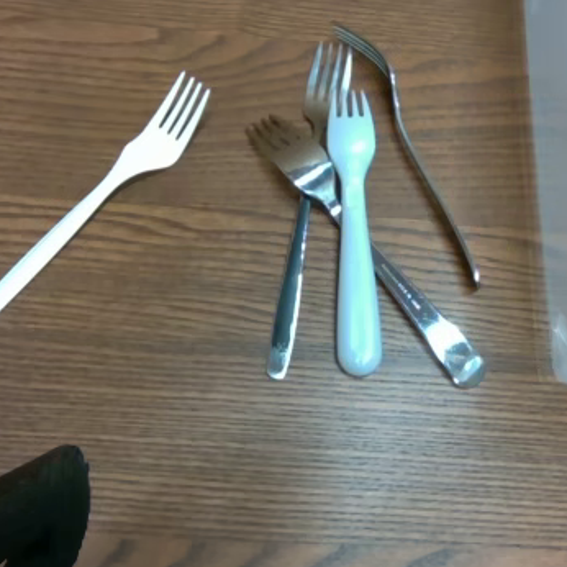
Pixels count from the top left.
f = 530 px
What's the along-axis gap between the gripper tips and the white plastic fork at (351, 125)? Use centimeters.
22.3 cm or so.
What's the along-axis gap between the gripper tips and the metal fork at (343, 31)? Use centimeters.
30.0 cm or so.
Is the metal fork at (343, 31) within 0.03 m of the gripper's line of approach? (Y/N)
N
